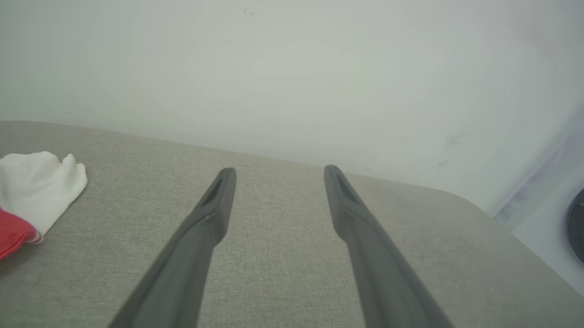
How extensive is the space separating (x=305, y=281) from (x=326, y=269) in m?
0.03

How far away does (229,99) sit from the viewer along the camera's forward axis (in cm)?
56.0

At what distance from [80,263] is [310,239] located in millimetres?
235

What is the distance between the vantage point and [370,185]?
0.48m

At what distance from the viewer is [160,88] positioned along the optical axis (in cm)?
52.3

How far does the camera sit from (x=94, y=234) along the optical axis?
21.2 centimetres

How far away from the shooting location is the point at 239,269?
8.89 inches

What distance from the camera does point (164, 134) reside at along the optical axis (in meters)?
0.58

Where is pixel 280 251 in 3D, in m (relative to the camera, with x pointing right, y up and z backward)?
(-0.011, -0.110, -0.260)

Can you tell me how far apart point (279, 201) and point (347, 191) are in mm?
260

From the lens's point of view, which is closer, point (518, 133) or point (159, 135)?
point (159, 135)

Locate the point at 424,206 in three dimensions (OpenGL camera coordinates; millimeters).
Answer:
(292, -106, -475)

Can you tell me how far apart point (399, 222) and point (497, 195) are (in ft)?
3.02

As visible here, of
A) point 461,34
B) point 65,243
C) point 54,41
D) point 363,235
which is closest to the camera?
point 363,235

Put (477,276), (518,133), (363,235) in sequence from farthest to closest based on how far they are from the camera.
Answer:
(518,133)
(477,276)
(363,235)

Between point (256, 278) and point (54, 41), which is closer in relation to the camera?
point (256, 278)

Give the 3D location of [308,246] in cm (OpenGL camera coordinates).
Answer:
(2.3, -11.2, -27.8)

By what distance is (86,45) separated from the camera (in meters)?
0.46

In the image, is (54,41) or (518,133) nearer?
(54,41)

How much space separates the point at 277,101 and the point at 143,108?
332 millimetres

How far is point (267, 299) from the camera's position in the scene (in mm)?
208

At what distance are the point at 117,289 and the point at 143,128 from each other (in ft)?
1.58

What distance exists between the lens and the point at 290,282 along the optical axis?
9.07 inches
